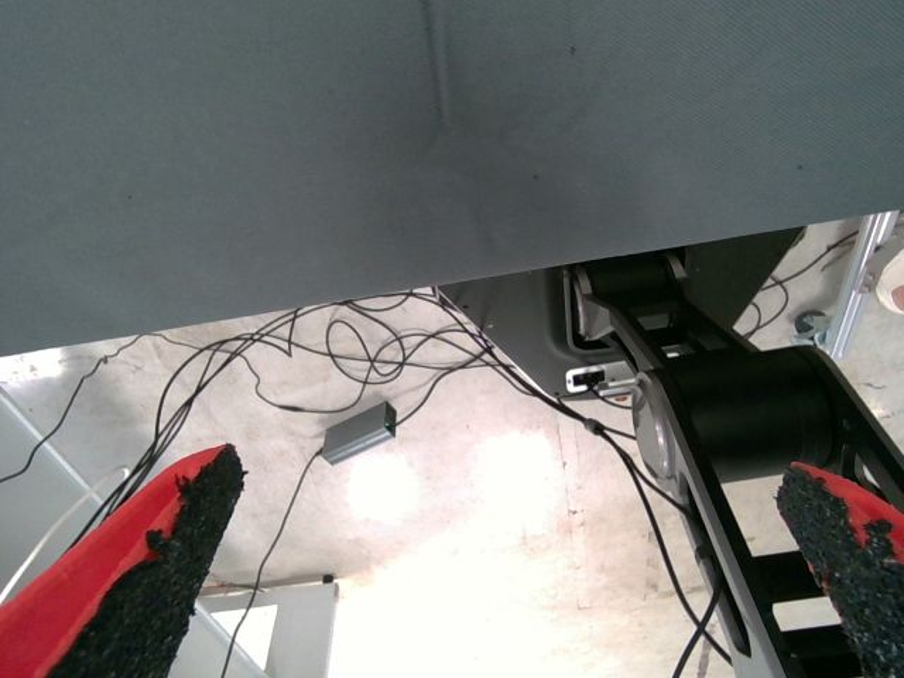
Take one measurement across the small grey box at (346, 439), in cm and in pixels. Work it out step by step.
True size ≈ 20.5 cm
Edge pixels: (320, 452), (396, 416)
Size in pixels = √((396 - 320)² + (452 - 416)²) = 84 px
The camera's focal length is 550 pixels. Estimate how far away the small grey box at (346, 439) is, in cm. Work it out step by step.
Distance = focal length × true size / size in pixels = 550 × 20.5 / 84 = 134.2 cm
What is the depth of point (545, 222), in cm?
22.2
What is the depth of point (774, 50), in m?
0.187
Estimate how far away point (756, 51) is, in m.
0.187
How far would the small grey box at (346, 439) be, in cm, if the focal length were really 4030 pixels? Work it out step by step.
Distance = focal length × true size / size in pixels = 4030 × 20.5 / 84 = 983.5 cm
